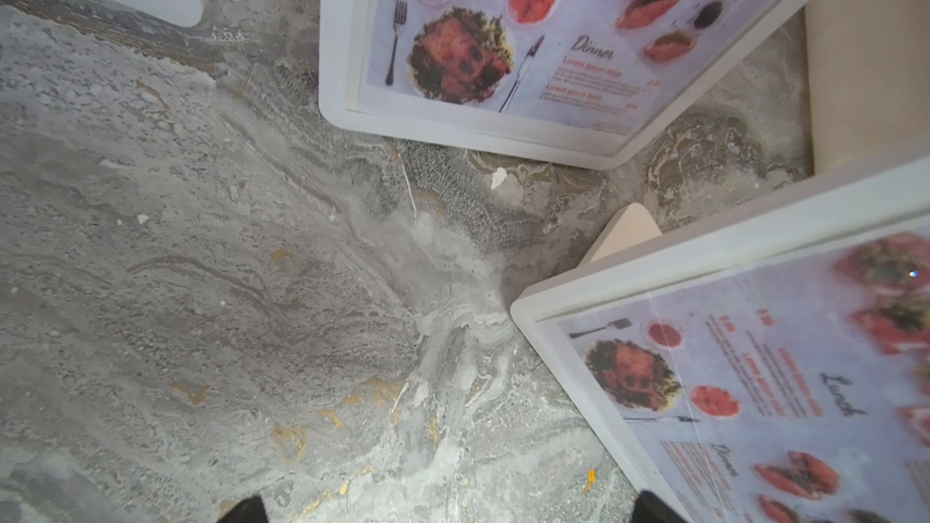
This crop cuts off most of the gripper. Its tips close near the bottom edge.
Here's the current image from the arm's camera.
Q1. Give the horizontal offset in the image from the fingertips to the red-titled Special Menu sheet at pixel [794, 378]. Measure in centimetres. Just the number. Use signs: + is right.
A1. 11.4

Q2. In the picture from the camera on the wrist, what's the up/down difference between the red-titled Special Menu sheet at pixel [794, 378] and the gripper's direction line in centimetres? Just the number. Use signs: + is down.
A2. -1.1

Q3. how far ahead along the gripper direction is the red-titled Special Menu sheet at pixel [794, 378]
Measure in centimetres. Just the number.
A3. 3.6

